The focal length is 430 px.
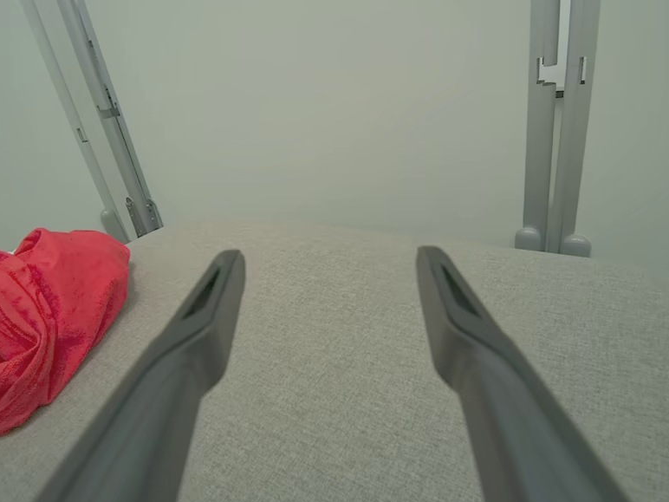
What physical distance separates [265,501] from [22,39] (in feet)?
3.64

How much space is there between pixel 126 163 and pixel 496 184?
965 mm

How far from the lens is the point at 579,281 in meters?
0.37

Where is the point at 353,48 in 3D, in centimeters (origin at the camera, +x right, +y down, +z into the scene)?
(3.5, -34.8, 71.6)

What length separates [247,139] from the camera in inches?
36.56

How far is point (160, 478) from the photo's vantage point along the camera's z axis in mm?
64

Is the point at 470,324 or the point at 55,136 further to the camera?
the point at 55,136

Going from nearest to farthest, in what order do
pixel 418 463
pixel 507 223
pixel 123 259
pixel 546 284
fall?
pixel 418 463 < pixel 546 284 < pixel 123 259 < pixel 507 223

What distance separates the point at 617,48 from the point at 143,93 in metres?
0.97

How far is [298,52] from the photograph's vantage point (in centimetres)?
77.1

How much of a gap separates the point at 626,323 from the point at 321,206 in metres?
0.67

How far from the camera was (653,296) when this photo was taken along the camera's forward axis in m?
0.34

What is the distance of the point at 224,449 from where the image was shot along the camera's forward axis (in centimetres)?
26.3

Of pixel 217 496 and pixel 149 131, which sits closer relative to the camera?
pixel 217 496

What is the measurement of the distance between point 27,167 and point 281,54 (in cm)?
65.4

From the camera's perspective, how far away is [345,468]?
9.44 inches

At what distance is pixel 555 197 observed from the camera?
674mm

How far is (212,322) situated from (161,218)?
1.23 m

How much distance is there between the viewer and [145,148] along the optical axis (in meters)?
1.11

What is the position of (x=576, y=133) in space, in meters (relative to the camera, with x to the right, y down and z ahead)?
(0.346, -0.168, 0.613)

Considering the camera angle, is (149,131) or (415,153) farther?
(149,131)

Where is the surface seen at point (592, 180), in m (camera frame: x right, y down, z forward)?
(0.377, -0.103, 0.632)

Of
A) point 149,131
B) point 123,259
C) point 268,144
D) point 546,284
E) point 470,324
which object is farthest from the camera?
point 149,131
